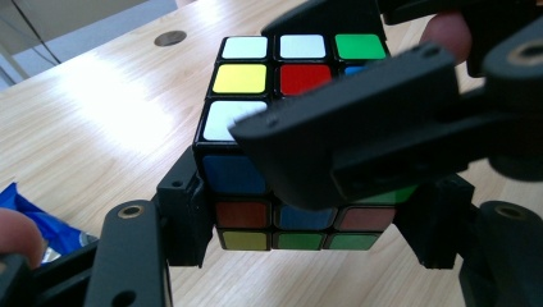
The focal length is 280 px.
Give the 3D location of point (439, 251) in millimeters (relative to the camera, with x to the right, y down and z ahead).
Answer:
(45, 26, 74)

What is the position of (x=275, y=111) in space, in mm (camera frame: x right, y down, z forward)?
(1, -8, 53)

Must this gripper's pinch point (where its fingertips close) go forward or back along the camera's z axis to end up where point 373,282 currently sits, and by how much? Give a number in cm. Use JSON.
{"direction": "forward", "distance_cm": 5.7}

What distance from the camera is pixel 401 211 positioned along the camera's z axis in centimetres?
8.3

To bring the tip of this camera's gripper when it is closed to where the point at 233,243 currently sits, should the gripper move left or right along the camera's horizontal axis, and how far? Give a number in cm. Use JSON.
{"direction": "left", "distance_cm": 2.3}

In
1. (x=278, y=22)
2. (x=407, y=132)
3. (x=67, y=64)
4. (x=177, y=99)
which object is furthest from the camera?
(x=67, y=64)

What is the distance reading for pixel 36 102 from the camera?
0.337 m

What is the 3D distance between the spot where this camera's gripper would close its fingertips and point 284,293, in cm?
10.2

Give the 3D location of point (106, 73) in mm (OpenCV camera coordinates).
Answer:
(-218, -106, 366)

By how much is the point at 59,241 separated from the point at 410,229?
0.665 feet

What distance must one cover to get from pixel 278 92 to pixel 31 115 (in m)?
0.381

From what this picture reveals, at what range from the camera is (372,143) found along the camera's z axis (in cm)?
4.8

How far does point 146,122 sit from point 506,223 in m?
0.298

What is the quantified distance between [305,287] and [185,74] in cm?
28.2

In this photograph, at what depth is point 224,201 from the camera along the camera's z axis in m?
0.080

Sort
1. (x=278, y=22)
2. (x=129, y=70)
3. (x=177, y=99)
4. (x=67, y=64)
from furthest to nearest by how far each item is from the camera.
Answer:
1. (x=67, y=64)
2. (x=129, y=70)
3. (x=177, y=99)
4. (x=278, y=22)

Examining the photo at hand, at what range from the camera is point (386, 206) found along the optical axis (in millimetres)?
79

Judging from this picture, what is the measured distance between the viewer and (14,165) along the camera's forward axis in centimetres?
26.8

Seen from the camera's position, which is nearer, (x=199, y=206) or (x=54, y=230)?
(x=199, y=206)

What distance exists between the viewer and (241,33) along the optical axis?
0.402 m

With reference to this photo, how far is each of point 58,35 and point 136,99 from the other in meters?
1.342

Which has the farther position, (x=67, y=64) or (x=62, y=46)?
(x=62, y=46)

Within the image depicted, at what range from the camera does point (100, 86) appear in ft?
1.140

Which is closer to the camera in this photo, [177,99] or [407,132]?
[407,132]

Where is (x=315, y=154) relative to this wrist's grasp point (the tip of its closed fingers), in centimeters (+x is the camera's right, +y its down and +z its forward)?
(-0.2, -0.2, -6.1)

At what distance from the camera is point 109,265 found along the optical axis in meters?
0.053

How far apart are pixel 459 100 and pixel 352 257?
0.521ft
